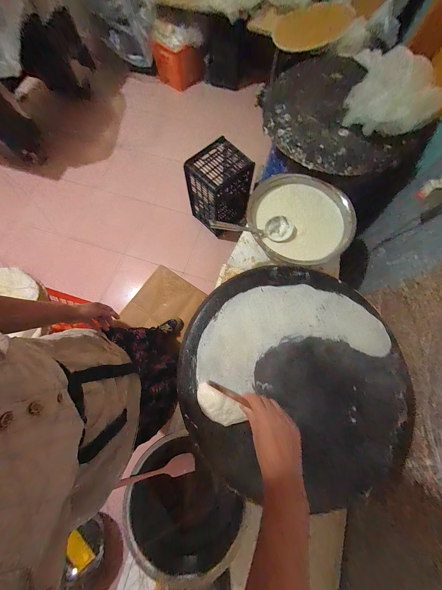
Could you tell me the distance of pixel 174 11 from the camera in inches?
57.22

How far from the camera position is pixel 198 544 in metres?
0.574

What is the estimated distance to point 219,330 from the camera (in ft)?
1.588

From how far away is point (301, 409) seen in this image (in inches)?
17.64

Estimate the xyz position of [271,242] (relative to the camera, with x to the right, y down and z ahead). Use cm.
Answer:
(20.0, -20.8, 75.2)

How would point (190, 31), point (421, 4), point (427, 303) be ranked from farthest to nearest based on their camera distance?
point (190, 31) → point (421, 4) → point (427, 303)

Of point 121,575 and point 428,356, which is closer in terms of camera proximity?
point 428,356

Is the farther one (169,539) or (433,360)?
(169,539)

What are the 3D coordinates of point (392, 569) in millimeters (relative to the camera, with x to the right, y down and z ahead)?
(424, 681, 474)

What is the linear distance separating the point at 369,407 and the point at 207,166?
4.328 feet

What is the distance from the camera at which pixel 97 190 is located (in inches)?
65.73

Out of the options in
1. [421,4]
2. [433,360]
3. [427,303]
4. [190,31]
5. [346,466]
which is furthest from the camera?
[190,31]

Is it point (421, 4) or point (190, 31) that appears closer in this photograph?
point (421, 4)

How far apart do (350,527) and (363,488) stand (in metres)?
0.421

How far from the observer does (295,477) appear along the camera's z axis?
0.282 metres

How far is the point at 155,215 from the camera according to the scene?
1729 millimetres

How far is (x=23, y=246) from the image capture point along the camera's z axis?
132.3 cm

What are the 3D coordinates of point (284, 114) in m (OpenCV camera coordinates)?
(0.260, -0.739, 0.782)

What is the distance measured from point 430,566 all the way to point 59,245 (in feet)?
7.045

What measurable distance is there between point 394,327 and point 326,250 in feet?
1.154

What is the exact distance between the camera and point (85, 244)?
1.486 metres

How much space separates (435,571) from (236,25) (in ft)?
9.381

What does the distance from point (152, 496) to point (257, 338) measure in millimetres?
680
